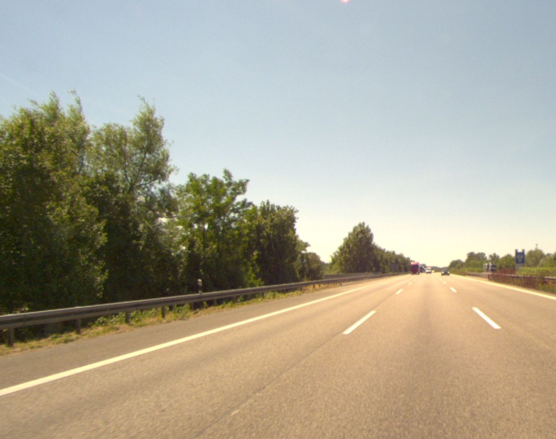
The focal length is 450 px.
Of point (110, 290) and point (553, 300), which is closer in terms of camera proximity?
point (553, 300)

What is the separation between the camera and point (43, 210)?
17.3 meters

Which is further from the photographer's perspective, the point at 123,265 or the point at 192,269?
the point at 192,269

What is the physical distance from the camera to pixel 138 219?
87.1ft

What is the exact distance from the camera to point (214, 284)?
29.7 m

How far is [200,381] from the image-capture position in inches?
303

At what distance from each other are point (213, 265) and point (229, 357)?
20.3 m

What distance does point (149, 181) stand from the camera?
1214 inches

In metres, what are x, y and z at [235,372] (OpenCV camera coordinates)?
(-0.62, 2.58, 8.00)

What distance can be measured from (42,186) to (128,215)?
7.69m

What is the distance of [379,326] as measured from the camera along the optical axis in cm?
1266

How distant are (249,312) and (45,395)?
12682 millimetres

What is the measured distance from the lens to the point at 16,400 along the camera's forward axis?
7.65 meters

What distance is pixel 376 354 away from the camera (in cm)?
856

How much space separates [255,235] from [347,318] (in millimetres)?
25184

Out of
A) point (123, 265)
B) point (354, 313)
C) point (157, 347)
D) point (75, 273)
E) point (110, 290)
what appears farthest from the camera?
point (123, 265)

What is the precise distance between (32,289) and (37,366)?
7322 mm

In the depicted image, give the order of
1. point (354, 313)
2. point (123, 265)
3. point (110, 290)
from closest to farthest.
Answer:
point (354, 313) → point (110, 290) → point (123, 265)

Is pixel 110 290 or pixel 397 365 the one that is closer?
pixel 397 365

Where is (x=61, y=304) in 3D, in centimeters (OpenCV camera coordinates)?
(-654, 288, 1756)

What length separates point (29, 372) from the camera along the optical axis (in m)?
9.88

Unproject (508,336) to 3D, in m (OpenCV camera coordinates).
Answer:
(5.15, 2.62, 9.13)

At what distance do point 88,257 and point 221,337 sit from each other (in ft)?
27.9
